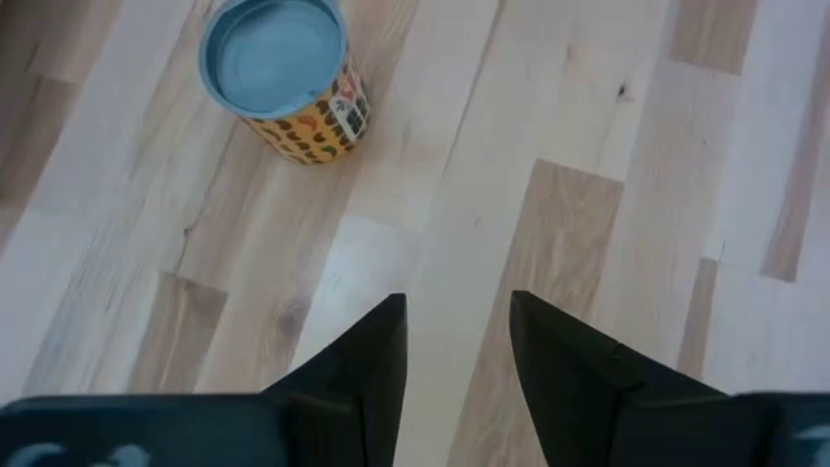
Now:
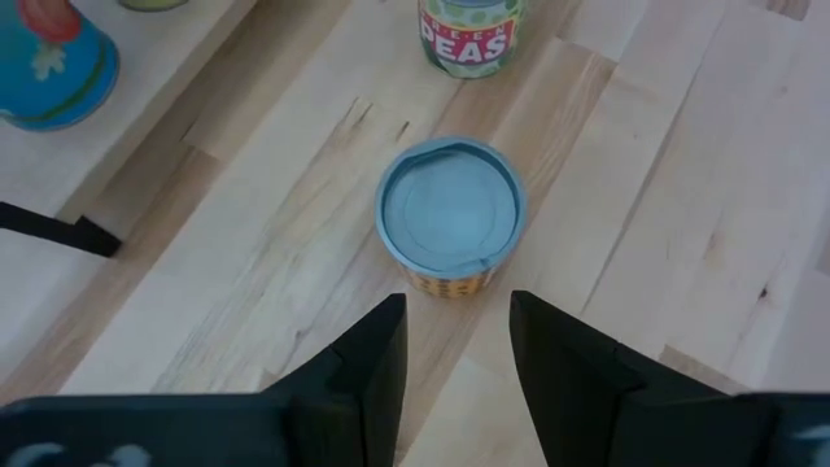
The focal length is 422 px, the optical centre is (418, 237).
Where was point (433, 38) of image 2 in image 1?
out of view
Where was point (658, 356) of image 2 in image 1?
[529, 170]
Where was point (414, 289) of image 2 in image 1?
[288, 163]
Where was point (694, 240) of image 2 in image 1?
[551, 56]
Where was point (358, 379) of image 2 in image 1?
on the gripper
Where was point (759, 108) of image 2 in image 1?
out of view
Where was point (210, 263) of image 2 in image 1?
[87, 185]
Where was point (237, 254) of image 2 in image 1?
[112, 170]
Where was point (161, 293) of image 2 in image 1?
[44, 225]
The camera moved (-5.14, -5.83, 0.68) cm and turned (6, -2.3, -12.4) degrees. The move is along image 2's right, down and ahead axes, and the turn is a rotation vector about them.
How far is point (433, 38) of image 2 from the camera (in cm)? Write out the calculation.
Same point in image 1: out of view, so can't triangulate
Depth by eye ≈ 24.5 cm
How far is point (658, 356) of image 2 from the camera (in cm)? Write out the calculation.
Same point in image 1: (529, 170)
Lens distortion: small
Without the rotation = (529, 170) rotated by (-6, 2.3, 12.4) degrees = (553, 241)
Disparity in y = 241 - 356 = -115 px
Pixels from centre = 241 - 237 = 4 px
Depth = (focal length * move down - pixels from centre * move ahead) / disparity = (422 * (-5.83) - 4 * 0.68) / (-115) = (-2460.26 - 2.72) / (-115) = -2462.98 / (-115) = 21.4 cm
